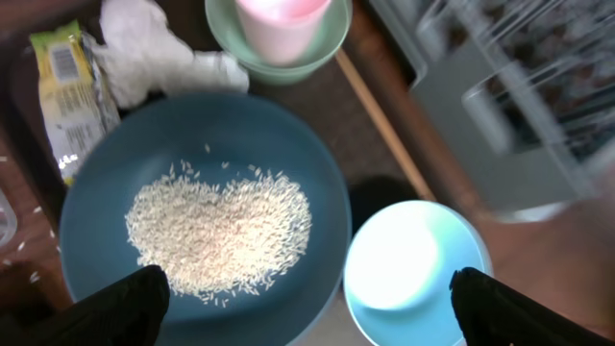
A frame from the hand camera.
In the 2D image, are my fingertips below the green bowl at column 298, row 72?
Yes.
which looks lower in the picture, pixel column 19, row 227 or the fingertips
The fingertips.
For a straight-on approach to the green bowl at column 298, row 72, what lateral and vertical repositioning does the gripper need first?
0.9 cm to the left; 3.4 cm up.
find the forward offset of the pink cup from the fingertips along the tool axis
16.6 cm.
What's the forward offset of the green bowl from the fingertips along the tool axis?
19.9 cm.
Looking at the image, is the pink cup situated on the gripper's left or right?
Left.
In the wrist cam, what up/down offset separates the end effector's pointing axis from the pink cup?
7.1 cm up.
